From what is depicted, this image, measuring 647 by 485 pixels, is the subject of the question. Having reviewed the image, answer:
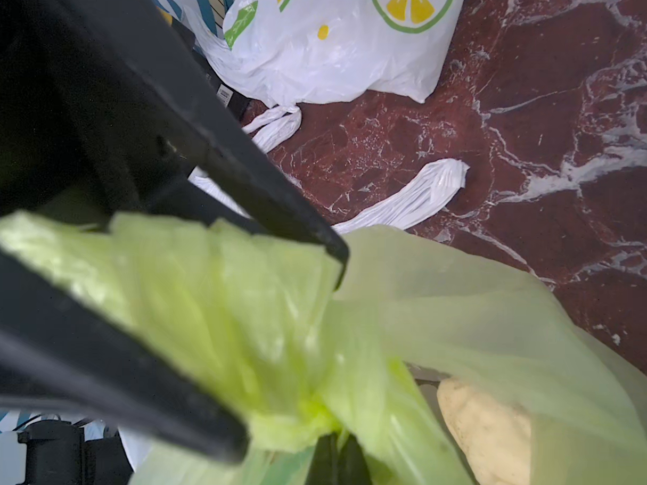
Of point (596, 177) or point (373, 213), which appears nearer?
point (596, 177)

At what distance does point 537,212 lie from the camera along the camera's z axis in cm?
25.0

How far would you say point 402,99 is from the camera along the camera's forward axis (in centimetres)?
34.6

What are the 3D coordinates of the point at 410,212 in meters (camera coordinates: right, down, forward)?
(0.073, -0.024, 0.301)

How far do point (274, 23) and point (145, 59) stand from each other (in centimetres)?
31.7

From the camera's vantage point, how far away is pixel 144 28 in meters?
0.07

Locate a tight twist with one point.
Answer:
(298, 418)

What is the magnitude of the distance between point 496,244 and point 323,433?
8.80 inches

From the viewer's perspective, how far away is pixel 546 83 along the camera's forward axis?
26.6cm

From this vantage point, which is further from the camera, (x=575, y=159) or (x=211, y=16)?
(x=211, y=16)

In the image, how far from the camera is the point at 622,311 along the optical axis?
0.683 ft

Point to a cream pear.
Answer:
[491, 446]

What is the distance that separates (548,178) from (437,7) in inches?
5.55

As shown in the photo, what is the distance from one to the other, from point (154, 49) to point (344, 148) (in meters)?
0.32

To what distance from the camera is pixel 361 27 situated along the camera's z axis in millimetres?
290

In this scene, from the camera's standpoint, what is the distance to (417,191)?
0.978 ft

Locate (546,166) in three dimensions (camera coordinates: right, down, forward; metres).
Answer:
(0.160, -0.050, 0.252)

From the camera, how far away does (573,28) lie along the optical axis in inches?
10.32

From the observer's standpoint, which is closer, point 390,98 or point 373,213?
point 373,213
